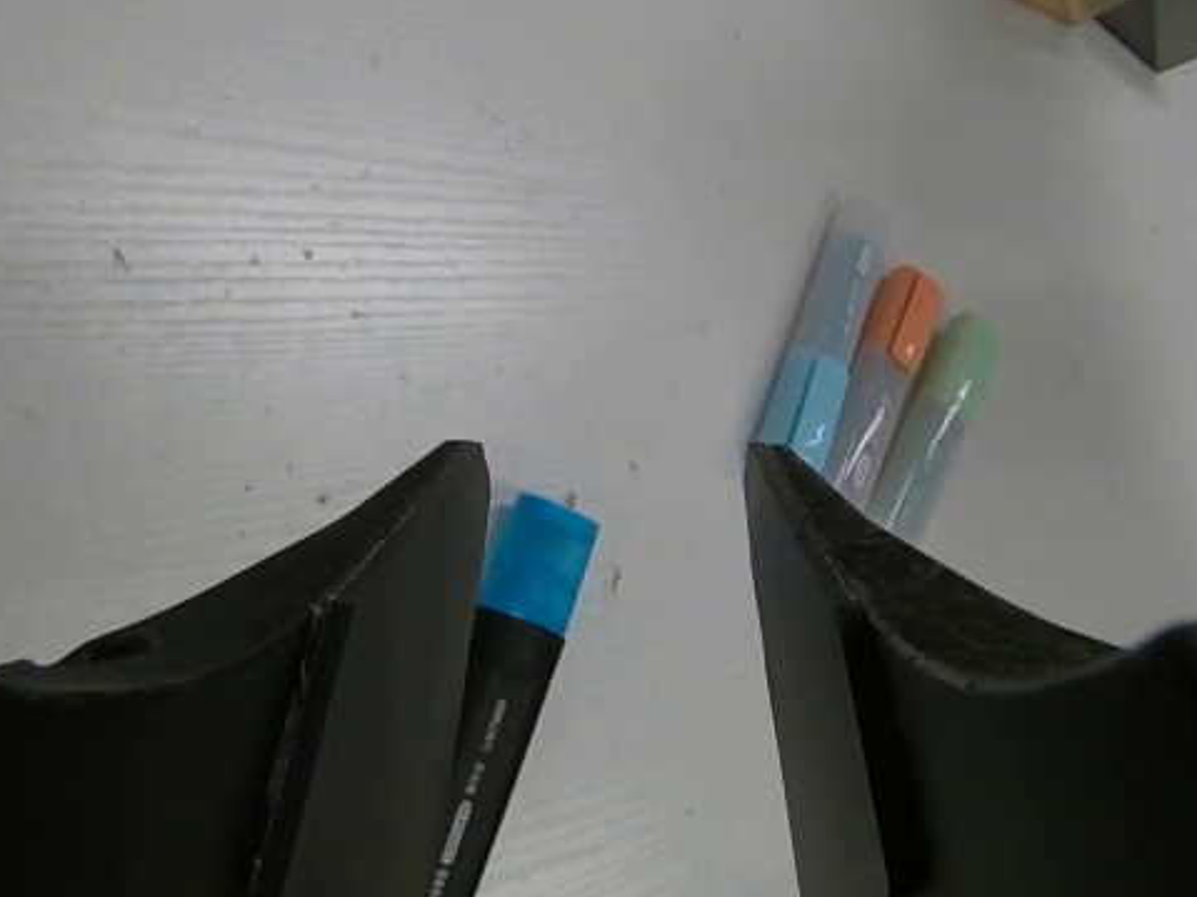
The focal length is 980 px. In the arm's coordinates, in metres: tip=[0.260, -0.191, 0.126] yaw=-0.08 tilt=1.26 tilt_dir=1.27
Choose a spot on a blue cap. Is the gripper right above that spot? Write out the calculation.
Blue cap: pixel (548, 540)
Spot straight below the gripper: (355, 538)
Error right in the picture: about 0.046 m
Error up in the picture: about 0.001 m
Picture right, in the arm's axes = (cos(yaw), sin(yaw)) = (cos(-0.08), sin(-0.08)) = (0.997, -0.080)
Picture up, in the arm's axes = (-sin(yaw), cos(yaw)) = (0.080, 0.997)
Move = error right * picture right + error up * picture up = 0.046 * (0.997, -0.080) + 0.001 * (0.080, 0.997) = (0.046, -0.003) m
New position = tip + move = (0.260, -0.191) + (0.046, -0.003) = (0.306, -0.194) m
Length of the move = sqrt(0.046^2 + (-0.003)^2) = 0.046 m
Lined up (within 0.02 m)? 0.046 >= 0.02, so no
